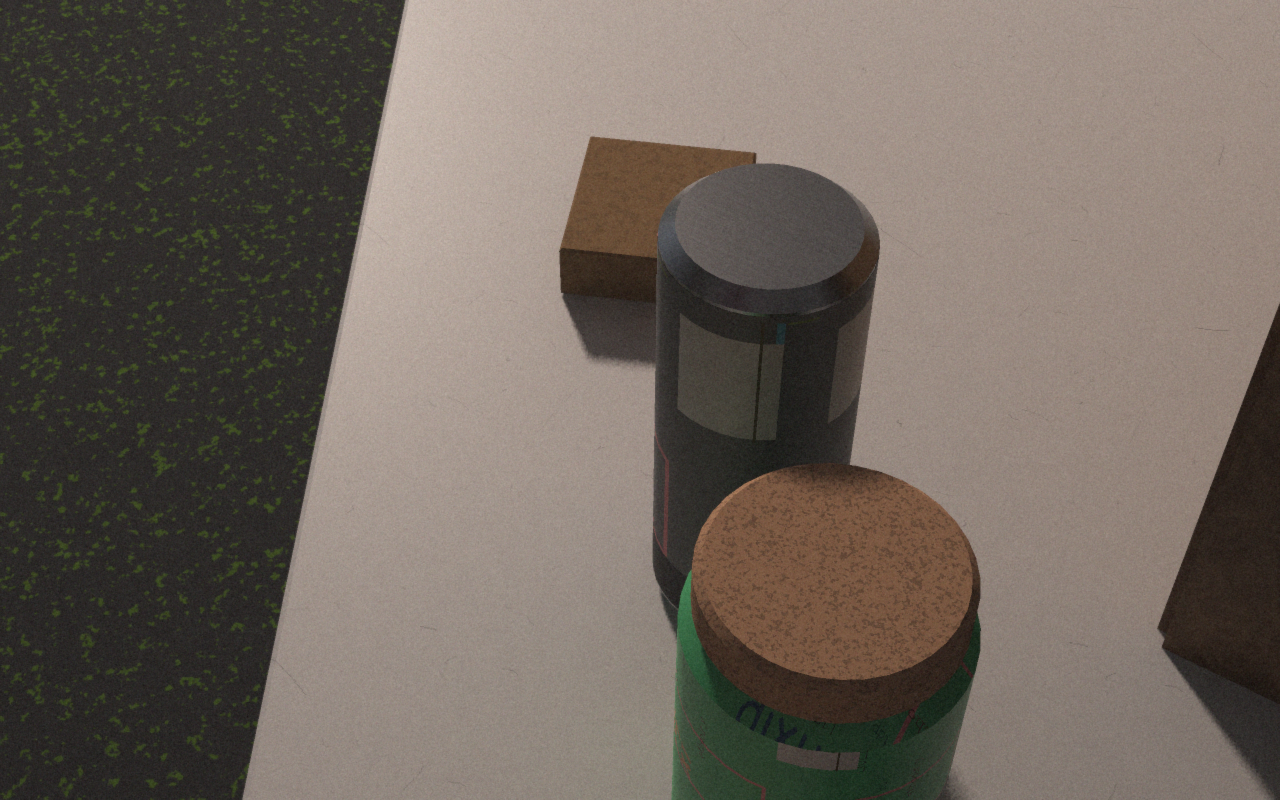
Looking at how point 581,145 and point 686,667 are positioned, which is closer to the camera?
point 686,667

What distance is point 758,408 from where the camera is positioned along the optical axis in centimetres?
42.4

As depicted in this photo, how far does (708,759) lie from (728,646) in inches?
1.66

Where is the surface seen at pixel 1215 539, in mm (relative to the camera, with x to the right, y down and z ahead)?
(150, 36, 457)

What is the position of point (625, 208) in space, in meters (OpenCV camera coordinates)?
(-0.005, -0.065, 0.592)

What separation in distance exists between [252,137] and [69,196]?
19.0cm

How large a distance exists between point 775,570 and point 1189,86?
38.3 centimetres

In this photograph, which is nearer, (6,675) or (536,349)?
(536,349)

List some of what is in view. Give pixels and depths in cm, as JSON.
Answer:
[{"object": "can", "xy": [753, 340], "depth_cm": 40.7}]

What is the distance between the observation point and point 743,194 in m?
0.423

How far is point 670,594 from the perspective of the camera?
0.497 metres

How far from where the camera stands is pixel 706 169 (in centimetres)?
60.6

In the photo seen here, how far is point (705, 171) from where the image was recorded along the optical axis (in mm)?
605

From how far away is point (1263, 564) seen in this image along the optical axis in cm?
45.3

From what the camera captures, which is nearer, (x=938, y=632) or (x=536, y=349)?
(x=938, y=632)

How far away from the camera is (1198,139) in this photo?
0.651 m

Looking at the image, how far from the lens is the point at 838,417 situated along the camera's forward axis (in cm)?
43.8

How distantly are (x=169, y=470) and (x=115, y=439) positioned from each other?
0.063m
